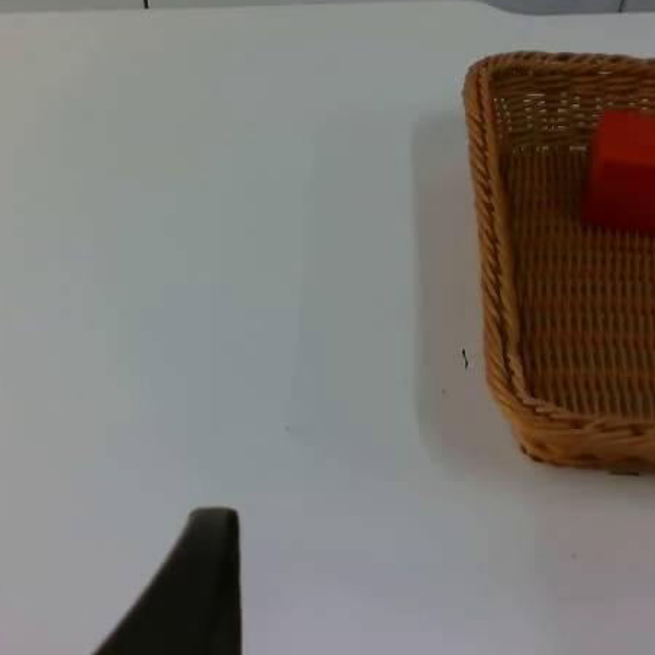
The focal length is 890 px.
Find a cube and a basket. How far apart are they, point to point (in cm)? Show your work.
Cube: pixel (641, 168), depth ≈ 51.1 cm
Basket: pixel (602, 318), depth ≈ 50.5 cm
Gap in the image plane ≈ 8.8 cm
Depth gap = 51.1 − 50.5 = 0.6 cm
Total distance = √(gap in the image plane² + depth gap²) = √(8.8² + 0.6²) = 8.8 cm
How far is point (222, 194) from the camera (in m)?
0.61
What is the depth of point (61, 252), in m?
0.57
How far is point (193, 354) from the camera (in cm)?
51.6
